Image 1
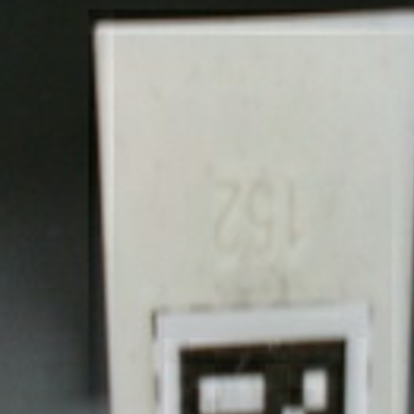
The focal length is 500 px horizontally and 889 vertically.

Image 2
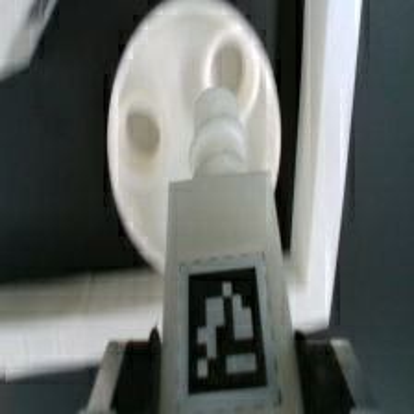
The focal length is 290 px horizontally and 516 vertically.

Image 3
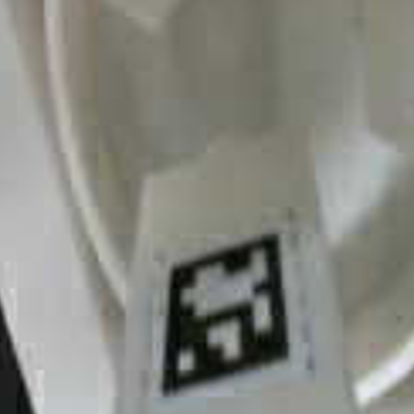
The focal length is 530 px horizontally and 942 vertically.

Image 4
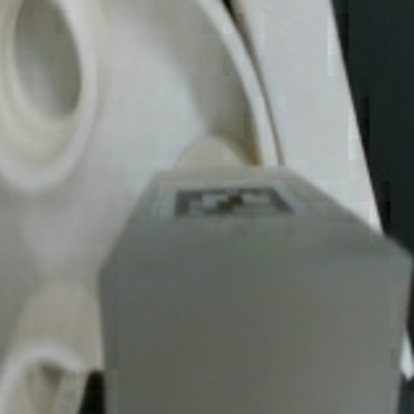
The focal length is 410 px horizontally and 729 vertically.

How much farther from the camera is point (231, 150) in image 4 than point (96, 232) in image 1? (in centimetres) 4 centimeters
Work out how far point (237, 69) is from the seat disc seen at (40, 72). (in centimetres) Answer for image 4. 6 centimeters
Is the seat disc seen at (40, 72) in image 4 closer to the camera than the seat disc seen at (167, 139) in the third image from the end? yes
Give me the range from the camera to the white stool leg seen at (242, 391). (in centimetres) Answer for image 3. 8 centimeters
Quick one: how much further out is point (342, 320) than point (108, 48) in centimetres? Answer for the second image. 7 centimeters
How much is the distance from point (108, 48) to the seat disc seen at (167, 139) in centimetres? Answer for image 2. 5 centimeters
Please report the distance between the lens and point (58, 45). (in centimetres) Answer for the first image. 9 centimeters
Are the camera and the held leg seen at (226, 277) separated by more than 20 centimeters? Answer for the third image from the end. no
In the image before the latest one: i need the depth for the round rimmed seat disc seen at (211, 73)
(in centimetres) 13 centimeters
